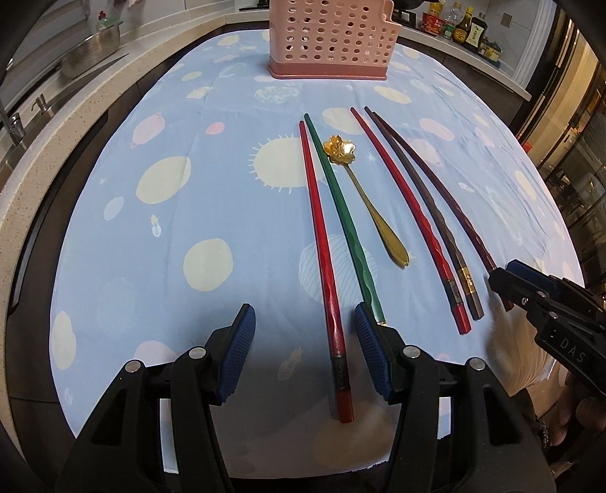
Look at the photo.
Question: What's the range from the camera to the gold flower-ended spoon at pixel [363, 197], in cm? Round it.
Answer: ~16 cm

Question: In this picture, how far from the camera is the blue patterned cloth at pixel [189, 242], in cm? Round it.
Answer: ~14 cm

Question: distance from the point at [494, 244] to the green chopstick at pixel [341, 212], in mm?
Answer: ~147 mm

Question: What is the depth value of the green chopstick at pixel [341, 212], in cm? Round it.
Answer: ~16 cm

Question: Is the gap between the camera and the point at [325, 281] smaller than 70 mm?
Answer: nope

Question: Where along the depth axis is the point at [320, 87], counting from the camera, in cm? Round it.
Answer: ~24 cm

